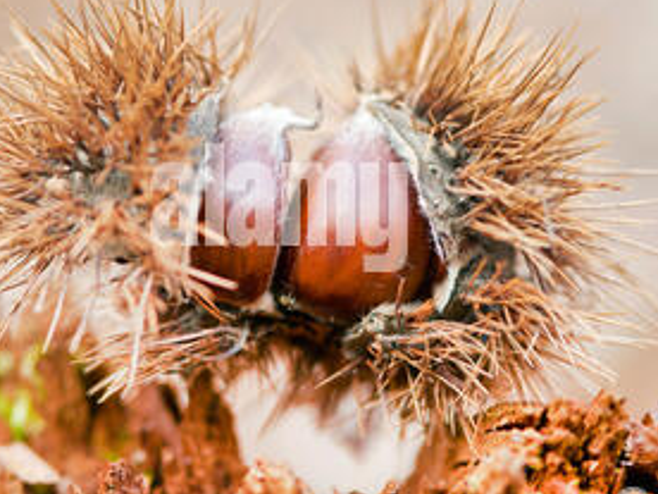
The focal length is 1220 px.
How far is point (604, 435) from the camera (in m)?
0.147
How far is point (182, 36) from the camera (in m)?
0.155
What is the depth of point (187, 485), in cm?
17.7
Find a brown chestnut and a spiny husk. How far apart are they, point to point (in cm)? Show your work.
Brown chestnut: pixel (358, 227), depth ≈ 15.5 cm
Spiny husk: pixel (506, 220), depth ≈ 15.9 cm
Gap across the image ≈ 1.9 cm
Depth gap = 15.9 − 15.5 = 0.4 cm
Total distance = √(gap across the image² + depth gap²) = √(1.9² + 0.4²) = 1.9 cm
